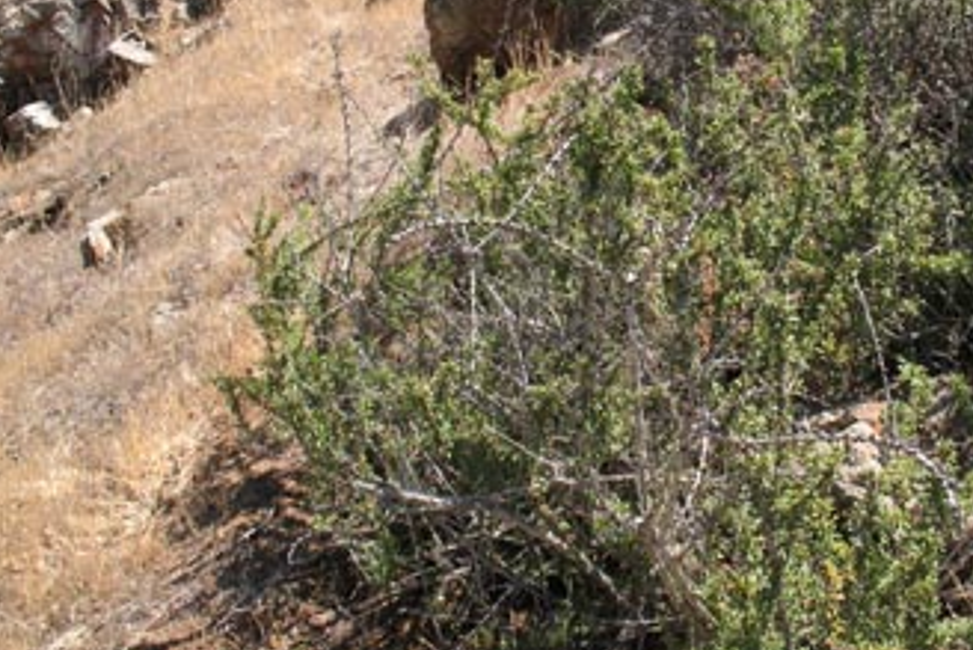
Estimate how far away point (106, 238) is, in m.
8.508
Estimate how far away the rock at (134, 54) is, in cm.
1223.4
